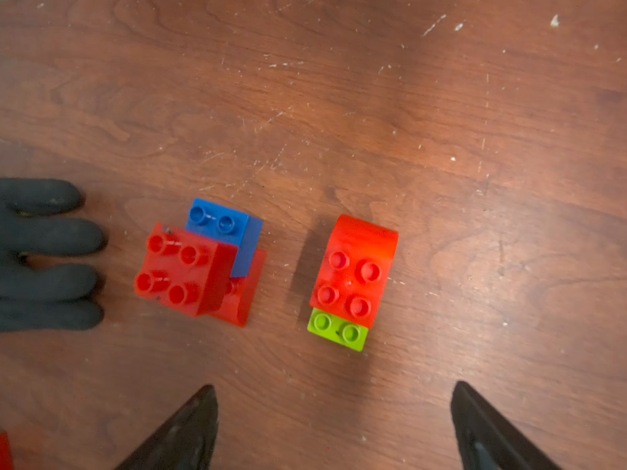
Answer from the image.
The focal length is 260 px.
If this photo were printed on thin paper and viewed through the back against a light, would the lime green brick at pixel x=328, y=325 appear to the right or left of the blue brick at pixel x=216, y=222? left
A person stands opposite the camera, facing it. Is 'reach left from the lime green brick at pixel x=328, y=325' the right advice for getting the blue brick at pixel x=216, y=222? no
